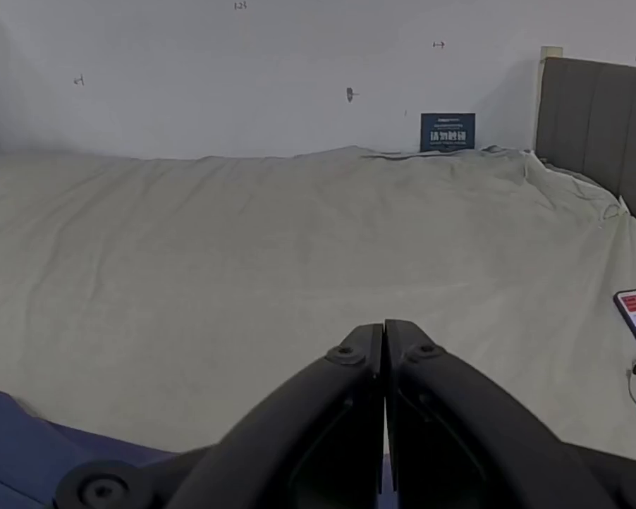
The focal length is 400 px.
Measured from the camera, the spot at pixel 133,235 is 0.72 metres away.
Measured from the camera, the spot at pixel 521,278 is 0.52 metres away.
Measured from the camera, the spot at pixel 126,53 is 1.14 metres away.
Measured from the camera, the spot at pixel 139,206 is 0.85 metres away.
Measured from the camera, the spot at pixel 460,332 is 0.46 metres away.
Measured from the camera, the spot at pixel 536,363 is 0.39 metres away.
